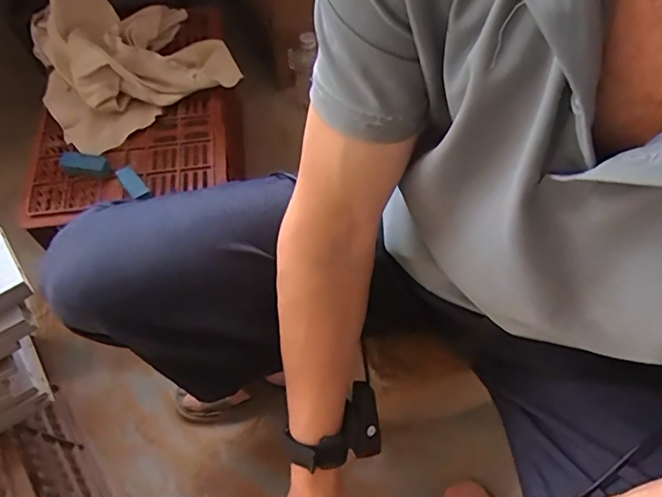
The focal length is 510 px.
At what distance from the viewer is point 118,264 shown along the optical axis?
1.359 ft

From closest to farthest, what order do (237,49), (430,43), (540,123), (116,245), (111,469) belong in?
(540,123) → (430,43) → (116,245) → (111,469) → (237,49)

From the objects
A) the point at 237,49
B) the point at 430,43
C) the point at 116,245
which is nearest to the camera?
the point at 430,43

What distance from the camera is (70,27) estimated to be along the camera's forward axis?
30.38 inches

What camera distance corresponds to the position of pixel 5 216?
115.2cm

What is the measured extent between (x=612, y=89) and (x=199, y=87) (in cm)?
70.0

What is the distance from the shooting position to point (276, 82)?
1150 millimetres

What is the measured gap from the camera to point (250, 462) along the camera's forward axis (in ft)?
2.562

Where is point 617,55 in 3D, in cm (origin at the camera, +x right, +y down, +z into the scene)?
(11.3, -7.6, 20.3)

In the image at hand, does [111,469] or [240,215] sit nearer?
[240,215]

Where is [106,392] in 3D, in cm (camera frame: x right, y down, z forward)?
(-35.5, 22.7, 81.1)

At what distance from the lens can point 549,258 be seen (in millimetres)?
297

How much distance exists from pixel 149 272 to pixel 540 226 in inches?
11.69

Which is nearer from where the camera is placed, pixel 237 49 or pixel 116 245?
pixel 116 245

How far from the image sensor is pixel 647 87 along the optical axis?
20.5 centimetres

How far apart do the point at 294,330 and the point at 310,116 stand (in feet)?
0.571

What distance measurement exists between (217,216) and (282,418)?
1.539 feet

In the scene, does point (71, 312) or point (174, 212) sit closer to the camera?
point (71, 312)

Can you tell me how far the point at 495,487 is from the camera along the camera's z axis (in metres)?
0.700

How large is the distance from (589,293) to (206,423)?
2.124 feet

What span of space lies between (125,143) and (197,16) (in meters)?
0.300

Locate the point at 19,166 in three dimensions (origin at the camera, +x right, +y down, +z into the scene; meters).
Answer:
(-0.701, -0.185, 1.154)

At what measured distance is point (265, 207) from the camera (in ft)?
1.511
